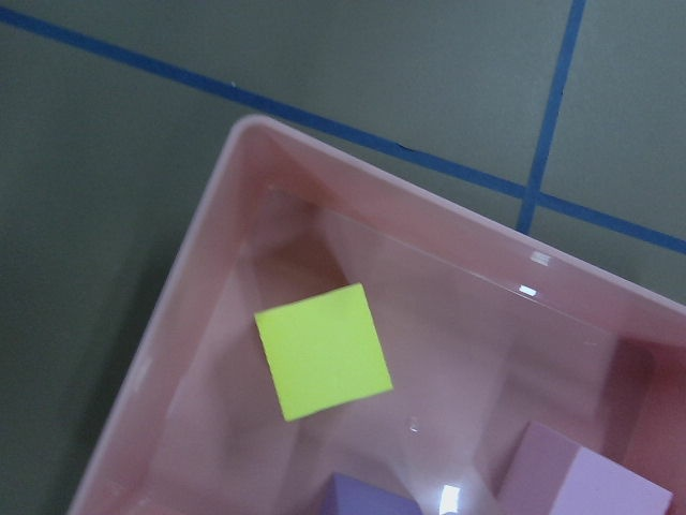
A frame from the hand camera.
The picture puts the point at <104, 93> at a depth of 0.343 metres.
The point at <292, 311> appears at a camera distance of 0.281 metres.
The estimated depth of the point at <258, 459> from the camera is 0.333 metres.
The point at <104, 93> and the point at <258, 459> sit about 0.271 metres from each other.
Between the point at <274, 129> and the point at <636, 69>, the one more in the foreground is the point at <274, 129>.
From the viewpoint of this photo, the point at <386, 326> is 0.344 metres away.
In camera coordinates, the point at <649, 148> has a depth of 0.369 metres.
